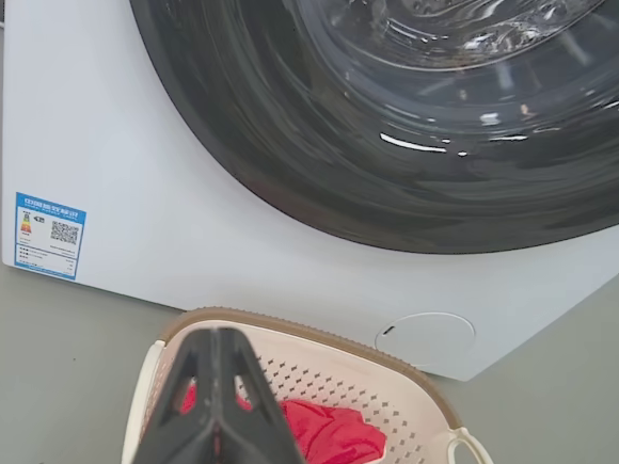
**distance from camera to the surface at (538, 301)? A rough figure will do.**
about 648 mm

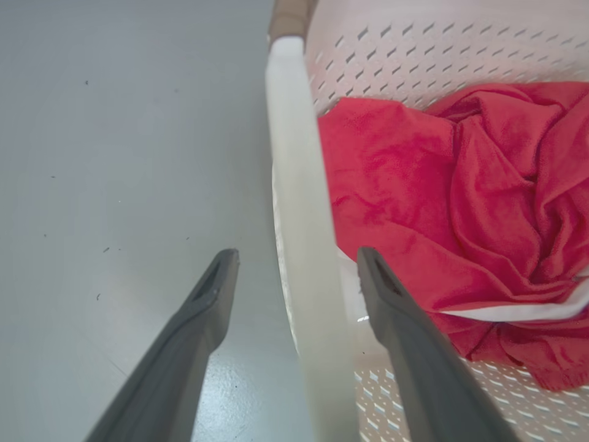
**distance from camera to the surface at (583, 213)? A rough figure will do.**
about 162 mm

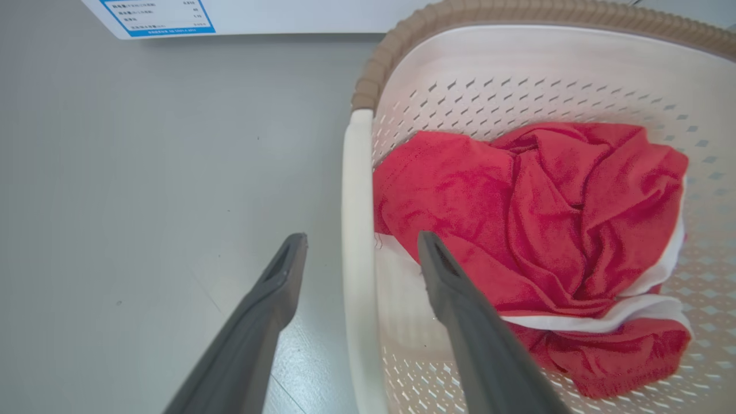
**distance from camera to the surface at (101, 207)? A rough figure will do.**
about 251 mm

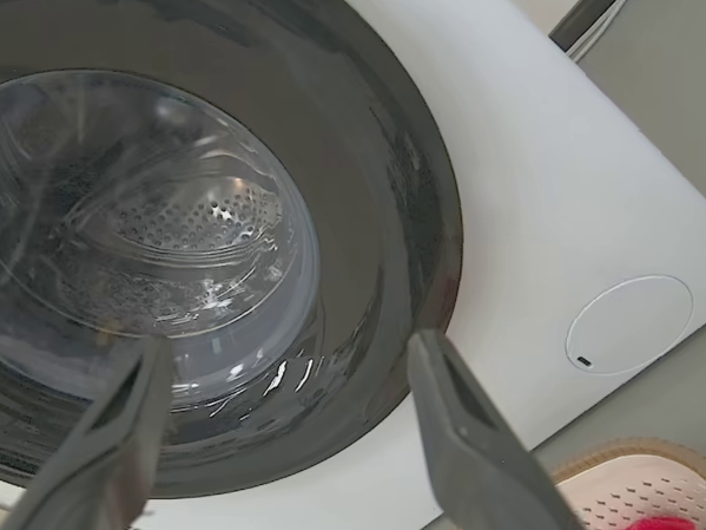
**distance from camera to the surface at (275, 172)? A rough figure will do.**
about 437 mm

